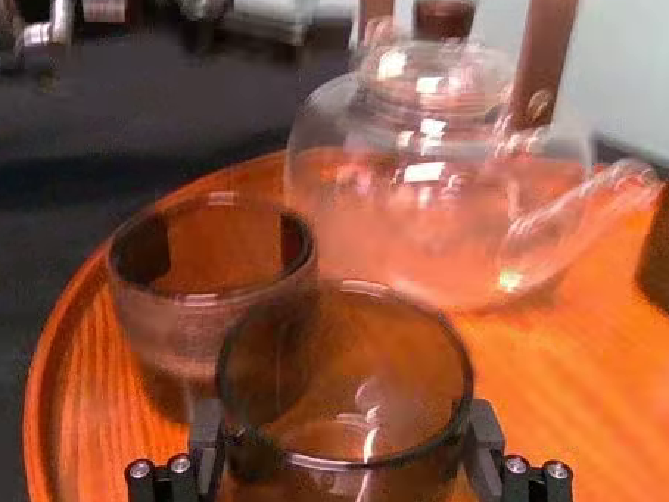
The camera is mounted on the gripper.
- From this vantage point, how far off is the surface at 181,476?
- 14.8 cm from the camera.
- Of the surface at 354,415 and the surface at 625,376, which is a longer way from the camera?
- The surface at 625,376 is the farther one.
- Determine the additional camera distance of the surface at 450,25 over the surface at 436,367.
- Something like 6.2 cm.
